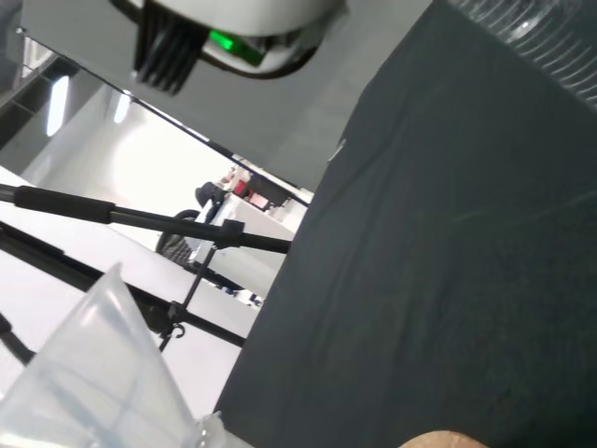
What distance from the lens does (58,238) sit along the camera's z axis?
2.402m

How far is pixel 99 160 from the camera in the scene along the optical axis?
17.596ft

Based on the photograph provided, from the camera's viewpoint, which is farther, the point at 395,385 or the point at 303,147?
the point at 303,147

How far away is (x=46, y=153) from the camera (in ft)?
17.450

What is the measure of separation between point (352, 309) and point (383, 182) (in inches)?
5.70

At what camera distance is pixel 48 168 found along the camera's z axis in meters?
5.291

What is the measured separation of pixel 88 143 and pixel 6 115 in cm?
77.2

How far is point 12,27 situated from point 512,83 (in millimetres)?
5535

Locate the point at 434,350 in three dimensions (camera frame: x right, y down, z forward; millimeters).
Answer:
(58, 55, 250)

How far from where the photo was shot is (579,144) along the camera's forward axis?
237 mm

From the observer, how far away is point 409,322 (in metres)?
0.287

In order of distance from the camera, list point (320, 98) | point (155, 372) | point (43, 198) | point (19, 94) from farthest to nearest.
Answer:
point (19, 94) → point (320, 98) → point (43, 198) → point (155, 372)

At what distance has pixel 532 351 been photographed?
191 mm

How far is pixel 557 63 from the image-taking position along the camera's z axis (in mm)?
137

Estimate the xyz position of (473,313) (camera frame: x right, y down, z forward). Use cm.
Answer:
(7.2, 3.7, 23.8)

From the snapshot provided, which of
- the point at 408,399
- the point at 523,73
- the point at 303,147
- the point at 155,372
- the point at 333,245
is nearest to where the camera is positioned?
the point at 155,372

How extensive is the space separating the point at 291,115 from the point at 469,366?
5.832ft

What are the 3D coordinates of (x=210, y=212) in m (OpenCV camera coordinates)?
(-0.455, -0.064, 2.860)

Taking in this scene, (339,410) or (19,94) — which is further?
(19,94)

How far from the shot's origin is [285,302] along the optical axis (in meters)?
0.567

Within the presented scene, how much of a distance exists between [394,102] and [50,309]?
174.9 centimetres

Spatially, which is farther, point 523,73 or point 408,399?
point 523,73

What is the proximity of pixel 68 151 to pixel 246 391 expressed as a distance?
5.318 meters
